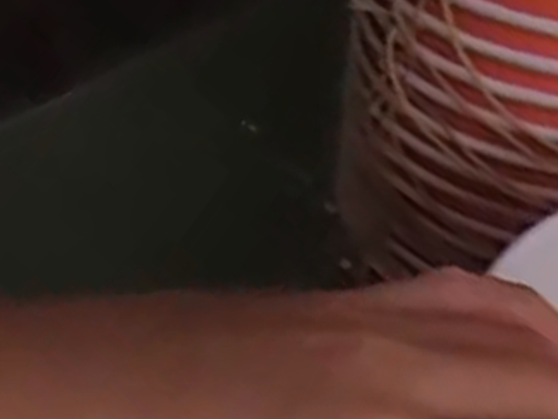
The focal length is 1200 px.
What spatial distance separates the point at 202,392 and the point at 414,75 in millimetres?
203

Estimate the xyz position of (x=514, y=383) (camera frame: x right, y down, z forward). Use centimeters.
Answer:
(4.6, 3.4, 24.9)

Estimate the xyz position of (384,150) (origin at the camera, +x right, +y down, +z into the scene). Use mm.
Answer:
(38, -22, 443)

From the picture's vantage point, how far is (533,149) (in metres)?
0.40

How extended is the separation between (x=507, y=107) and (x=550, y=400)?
6.35 inches

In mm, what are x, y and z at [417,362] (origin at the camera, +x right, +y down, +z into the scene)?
(27, 30, 248)

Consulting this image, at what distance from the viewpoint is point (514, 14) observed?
36.9 centimetres

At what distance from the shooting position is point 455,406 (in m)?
0.24

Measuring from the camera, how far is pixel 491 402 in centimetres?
24.5

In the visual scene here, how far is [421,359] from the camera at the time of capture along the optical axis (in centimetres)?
24.9

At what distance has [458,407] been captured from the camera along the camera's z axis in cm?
24.1

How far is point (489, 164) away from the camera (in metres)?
0.41

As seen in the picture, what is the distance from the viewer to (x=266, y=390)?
234 millimetres

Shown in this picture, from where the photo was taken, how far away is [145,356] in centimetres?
24.1
